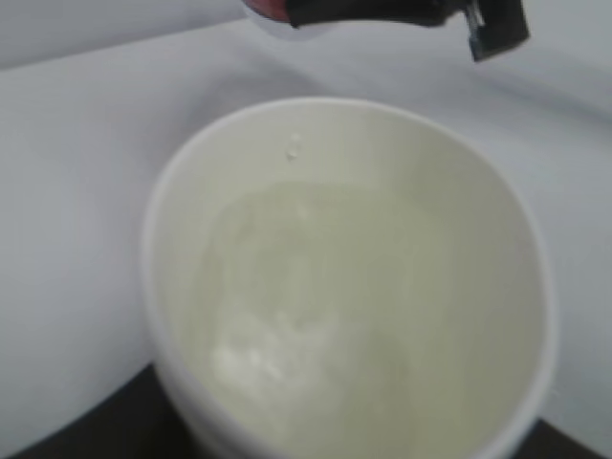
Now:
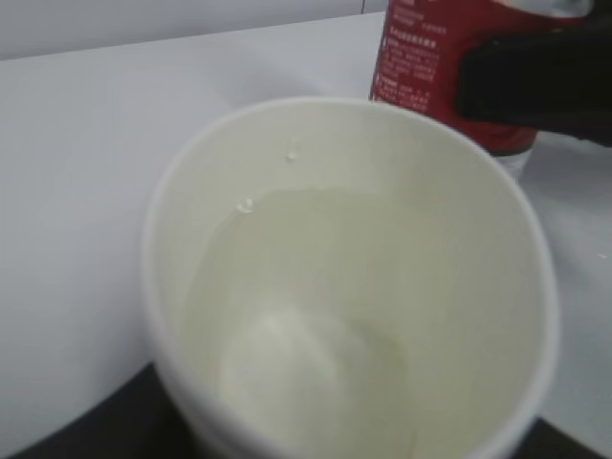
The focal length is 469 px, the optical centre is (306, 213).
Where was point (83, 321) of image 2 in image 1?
[12, 364]
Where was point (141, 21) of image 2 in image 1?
[59, 27]
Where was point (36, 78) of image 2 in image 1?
out of view
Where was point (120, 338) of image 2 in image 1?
[49, 378]
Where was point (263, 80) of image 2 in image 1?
[190, 84]
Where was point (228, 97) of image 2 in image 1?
[154, 106]
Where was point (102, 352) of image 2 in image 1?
[32, 393]
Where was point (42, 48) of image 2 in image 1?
out of view
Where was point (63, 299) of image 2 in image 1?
out of view
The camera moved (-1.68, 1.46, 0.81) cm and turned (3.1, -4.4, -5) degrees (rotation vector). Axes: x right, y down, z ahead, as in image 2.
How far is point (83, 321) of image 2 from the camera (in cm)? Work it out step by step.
Same point in image 1: (12, 364)
Lens distortion: small
Without the rotation = (12, 364) rotated by (-3.1, 4.4, 5) degrees = (43, 361)
Shift in x = 43 - 83 = -40 px
Pixels from centre = 43 - 306 = -263 px
Depth = (focal length * move right - pixels from centre * move ahead) / shift = (469 * (-1.68) - (-263) * 0.81) / (-40) = (-787.92 - (-213.03)) / (-40) = -574.89 / (-40) = 14.4 cm
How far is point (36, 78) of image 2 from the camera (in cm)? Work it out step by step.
Same point in image 1: out of view, so can't triangulate
Depth: about 28.0 cm
